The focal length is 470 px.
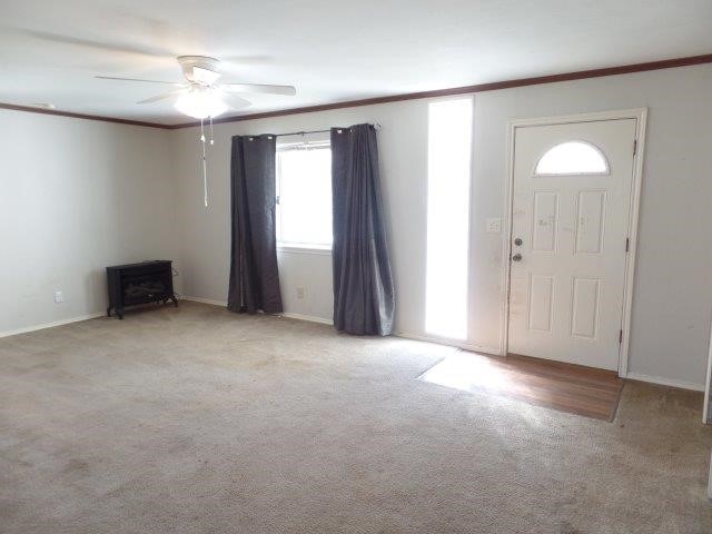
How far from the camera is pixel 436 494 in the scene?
2223 mm

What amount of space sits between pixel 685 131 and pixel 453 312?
2.29 m

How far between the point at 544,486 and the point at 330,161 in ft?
11.5

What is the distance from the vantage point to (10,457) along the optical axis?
252 cm

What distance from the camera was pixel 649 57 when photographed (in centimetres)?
308

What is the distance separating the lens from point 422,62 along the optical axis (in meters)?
3.23

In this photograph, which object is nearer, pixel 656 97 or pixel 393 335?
pixel 656 97

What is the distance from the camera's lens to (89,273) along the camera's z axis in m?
5.38

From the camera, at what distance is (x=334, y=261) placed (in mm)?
4785

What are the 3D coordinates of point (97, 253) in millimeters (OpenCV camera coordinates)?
(-2966, -159, 5445)

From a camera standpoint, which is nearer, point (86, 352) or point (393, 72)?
point (393, 72)

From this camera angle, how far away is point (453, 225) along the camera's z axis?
14.6ft

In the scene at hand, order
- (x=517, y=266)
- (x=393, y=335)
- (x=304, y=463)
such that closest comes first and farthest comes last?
1. (x=304, y=463)
2. (x=517, y=266)
3. (x=393, y=335)

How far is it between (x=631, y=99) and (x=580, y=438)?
2.34 meters

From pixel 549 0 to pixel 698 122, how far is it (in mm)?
1688

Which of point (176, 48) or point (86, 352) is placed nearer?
point (176, 48)

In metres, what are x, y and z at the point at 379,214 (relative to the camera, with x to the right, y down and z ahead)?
(0.23, -0.50, 4.48)

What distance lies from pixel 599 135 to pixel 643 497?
245 centimetres

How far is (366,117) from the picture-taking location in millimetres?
4539

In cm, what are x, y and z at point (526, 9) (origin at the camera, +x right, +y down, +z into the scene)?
(83, -125, 231)

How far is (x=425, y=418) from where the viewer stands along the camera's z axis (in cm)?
296

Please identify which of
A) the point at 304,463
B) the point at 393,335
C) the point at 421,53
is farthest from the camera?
the point at 393,335

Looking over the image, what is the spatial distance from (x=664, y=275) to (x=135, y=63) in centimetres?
396
